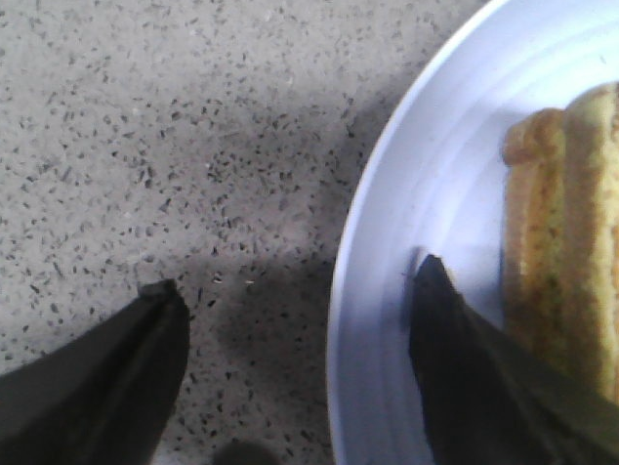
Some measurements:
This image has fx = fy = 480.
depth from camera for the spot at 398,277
13.3 cm
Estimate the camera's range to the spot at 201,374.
13.7 cm
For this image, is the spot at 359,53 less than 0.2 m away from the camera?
Yes
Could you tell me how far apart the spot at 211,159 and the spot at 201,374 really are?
6.2 cm
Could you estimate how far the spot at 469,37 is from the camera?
11.4 cm
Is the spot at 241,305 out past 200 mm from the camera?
No
